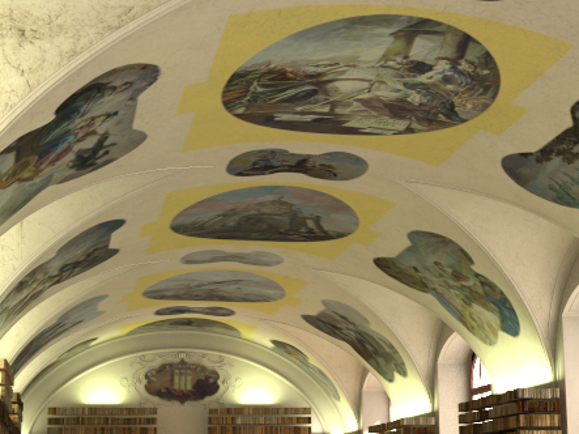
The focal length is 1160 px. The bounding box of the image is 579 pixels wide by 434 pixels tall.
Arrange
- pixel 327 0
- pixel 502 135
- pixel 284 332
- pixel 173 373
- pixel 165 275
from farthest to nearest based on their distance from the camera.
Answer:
pixel 173 373 > pixel 284 332 > pixel 165 275 > pixel 502 135 > pixel 327 0

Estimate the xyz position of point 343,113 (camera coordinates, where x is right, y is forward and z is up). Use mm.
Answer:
(811, 17507, 1549)

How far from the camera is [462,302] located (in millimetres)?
24671

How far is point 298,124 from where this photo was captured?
709 inches

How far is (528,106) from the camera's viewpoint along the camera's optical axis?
16.1 metres

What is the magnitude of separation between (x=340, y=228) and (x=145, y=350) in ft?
52.8

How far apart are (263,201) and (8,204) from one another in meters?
7.51

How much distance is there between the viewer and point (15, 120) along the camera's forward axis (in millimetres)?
12953

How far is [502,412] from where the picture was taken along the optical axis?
75.0 feet

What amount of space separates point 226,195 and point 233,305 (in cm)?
1239

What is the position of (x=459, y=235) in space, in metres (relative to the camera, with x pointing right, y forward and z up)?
(3.22, 21.84, -0.36)

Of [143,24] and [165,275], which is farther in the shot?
[165,275]

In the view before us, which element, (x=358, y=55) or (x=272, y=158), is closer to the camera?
(x=358, y=55)

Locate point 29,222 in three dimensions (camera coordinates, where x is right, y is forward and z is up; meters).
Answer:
(-4.37, 19.95, -0.12)

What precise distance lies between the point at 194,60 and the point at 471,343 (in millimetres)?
13332

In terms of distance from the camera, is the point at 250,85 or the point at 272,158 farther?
the point at 272,158

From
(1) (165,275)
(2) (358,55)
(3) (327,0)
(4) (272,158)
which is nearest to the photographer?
(3) (327,0)

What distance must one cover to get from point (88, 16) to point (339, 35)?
3.51 metres

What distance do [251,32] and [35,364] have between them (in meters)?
23.4

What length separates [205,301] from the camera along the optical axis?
3358 centimetres

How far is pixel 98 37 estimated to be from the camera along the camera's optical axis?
12.6 meters

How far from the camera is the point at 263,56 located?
14970mm

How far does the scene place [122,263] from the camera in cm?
2589
